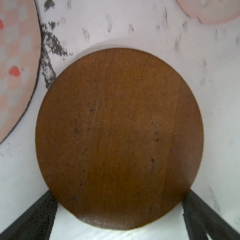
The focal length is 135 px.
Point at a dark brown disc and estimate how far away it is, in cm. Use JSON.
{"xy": [119, 135], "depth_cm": 8.5}
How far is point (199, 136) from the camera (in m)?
0.086
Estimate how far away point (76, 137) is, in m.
0.085
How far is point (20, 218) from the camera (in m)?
0.068
